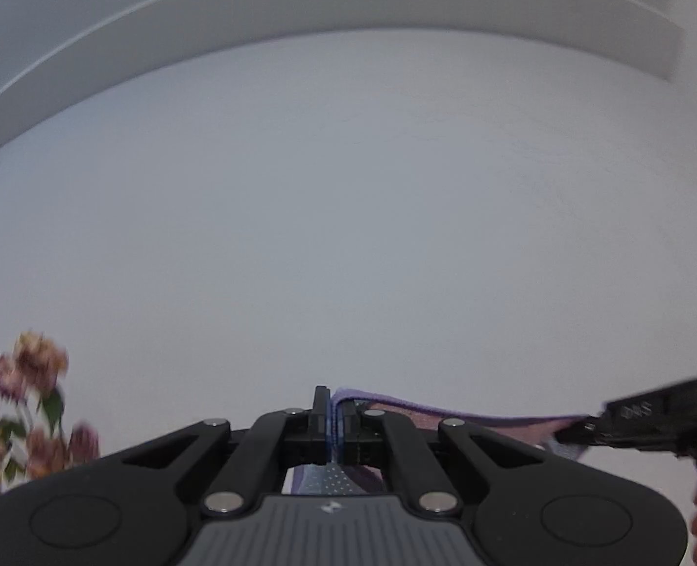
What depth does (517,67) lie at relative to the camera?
0.85m

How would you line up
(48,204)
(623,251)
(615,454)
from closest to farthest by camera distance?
(615,454), (623,251), (48,204)

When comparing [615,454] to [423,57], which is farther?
[423,57]

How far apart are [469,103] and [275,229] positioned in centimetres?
57.1

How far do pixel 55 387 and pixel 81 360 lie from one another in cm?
34.6

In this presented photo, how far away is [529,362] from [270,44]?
1133 millimetres

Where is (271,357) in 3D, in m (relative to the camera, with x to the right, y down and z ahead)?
(-0.137, 0.131, 0.629)

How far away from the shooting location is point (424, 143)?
0.76 m

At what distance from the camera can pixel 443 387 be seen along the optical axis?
57.5cm

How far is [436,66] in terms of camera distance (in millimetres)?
860

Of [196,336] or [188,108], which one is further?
[188,108]

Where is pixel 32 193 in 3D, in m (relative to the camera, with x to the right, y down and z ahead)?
(-1.115, -0.353, 0.910)

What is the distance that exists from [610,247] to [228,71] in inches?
44.12

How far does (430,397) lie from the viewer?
57.0cm

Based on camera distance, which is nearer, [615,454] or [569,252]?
[615,454]

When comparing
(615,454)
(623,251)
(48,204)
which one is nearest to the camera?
(615,454)

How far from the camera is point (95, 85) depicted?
0.98m

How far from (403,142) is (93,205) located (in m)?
0.84

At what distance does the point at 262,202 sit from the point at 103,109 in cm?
87.1

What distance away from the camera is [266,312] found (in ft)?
2.17

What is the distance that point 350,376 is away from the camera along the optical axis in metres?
0.60

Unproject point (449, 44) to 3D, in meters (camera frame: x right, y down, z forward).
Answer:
(0.306, -0.722, 0.899)

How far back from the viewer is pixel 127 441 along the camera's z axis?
0.59 meters
